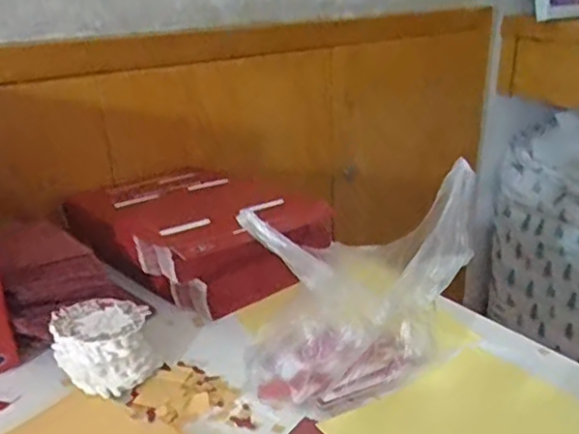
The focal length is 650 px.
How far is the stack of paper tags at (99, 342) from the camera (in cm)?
61.1
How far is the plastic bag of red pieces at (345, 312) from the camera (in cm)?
59.5
